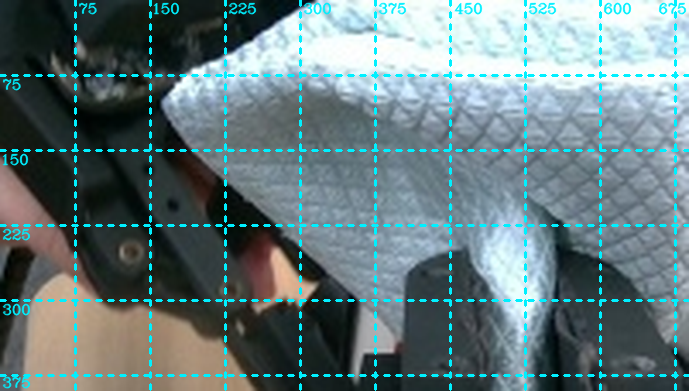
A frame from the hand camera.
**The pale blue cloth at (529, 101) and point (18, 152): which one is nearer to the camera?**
Pretty sure it's the pale blue cloth at (529, 101).

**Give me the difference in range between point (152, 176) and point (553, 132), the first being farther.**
That's about 3.8in.

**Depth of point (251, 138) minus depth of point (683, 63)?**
It's 0.9in farther away.

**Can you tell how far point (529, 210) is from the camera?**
Roughly 3.5in from the viewpoint.

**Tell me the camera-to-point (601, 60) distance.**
I'd say 3.1in.

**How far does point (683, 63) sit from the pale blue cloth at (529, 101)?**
roughly 0.6in

